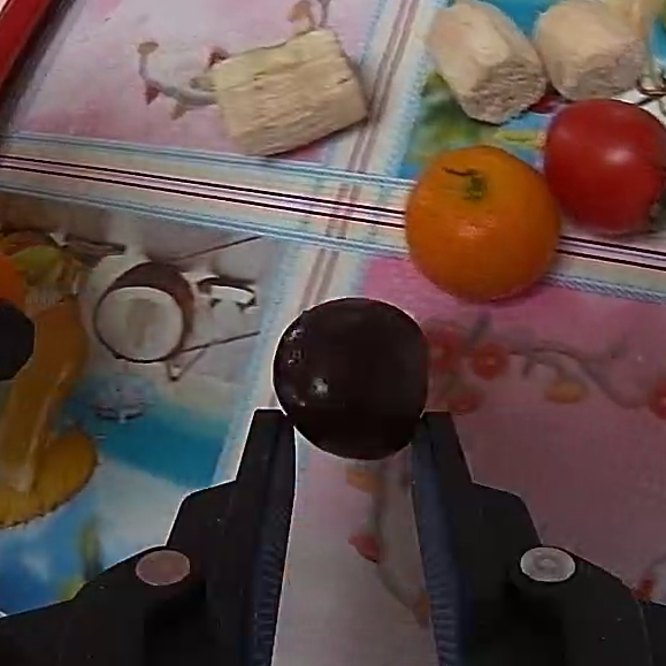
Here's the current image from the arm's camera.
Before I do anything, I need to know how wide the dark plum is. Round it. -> 3 centimetres.
